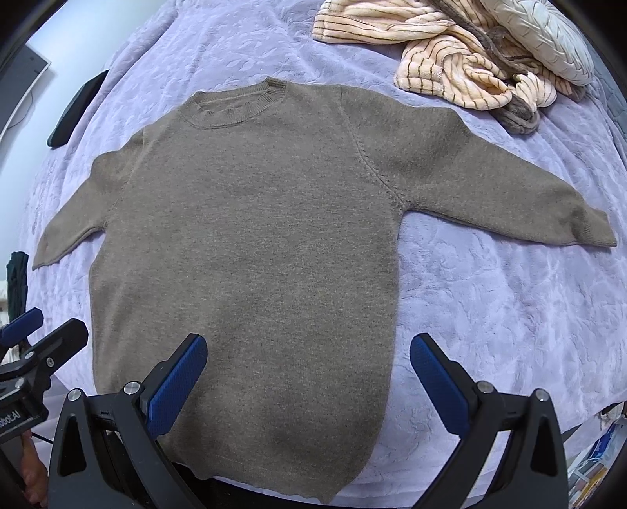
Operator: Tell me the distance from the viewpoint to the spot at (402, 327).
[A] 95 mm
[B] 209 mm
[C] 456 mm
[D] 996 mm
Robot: B
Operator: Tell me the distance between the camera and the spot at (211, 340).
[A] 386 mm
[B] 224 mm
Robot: B
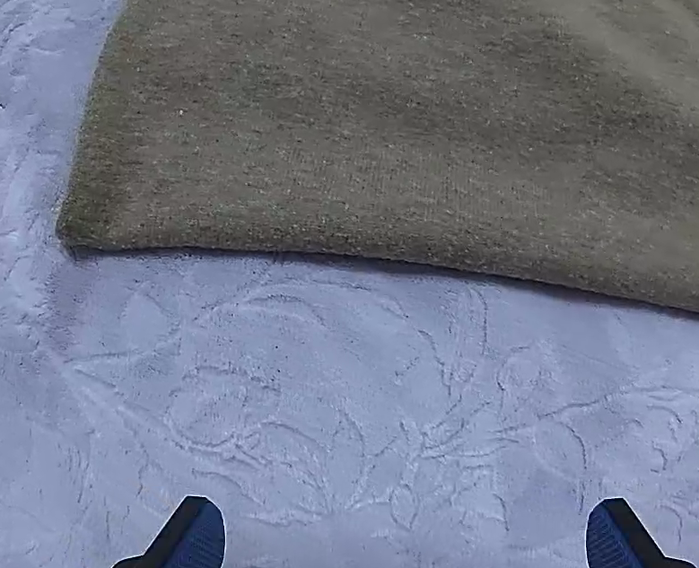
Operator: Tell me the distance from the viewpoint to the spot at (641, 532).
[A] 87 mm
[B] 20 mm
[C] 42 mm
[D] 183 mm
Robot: A
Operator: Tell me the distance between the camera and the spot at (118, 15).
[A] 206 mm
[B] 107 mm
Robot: A
